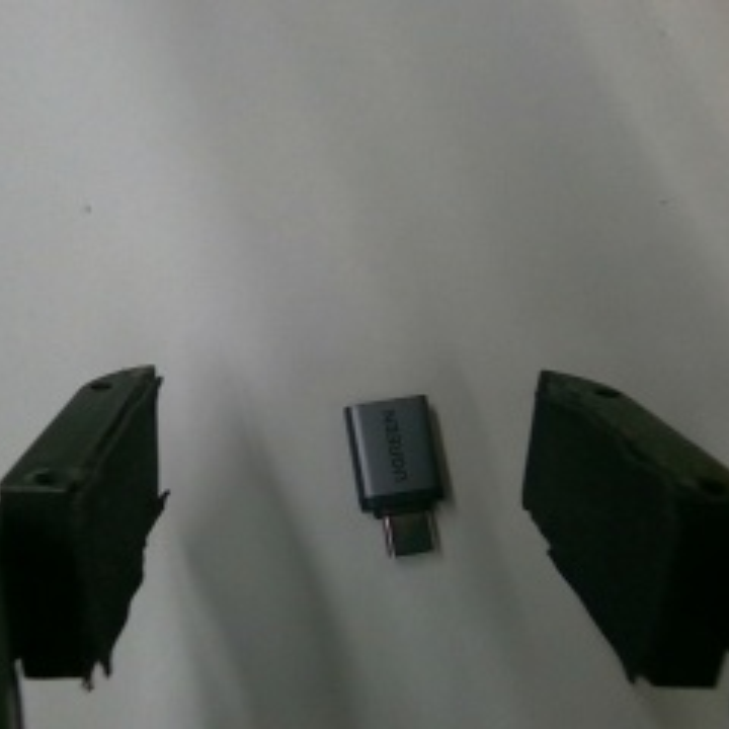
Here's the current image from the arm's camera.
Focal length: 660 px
Can you tell whether the small grey metal USB adapter is broader than 3cm?
Options: No | Yes

No

wondering how long the small grey metal USB adapter is
Options: 4cm | 3cm | 6cm

3cm

